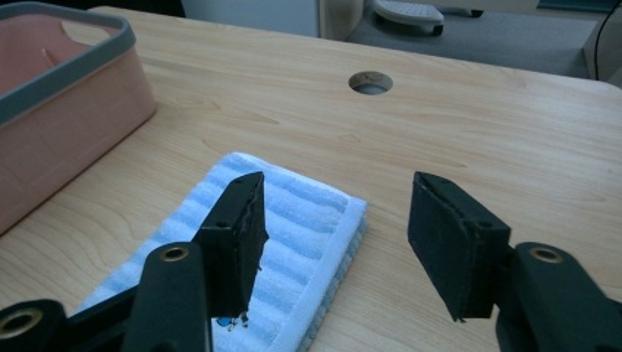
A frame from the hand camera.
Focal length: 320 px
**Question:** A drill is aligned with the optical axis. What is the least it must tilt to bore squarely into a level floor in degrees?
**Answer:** 43 deg

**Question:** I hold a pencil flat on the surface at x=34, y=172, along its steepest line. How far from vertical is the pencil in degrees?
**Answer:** 6 deg

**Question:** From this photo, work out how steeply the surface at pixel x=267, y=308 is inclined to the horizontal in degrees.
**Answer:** 7 deg

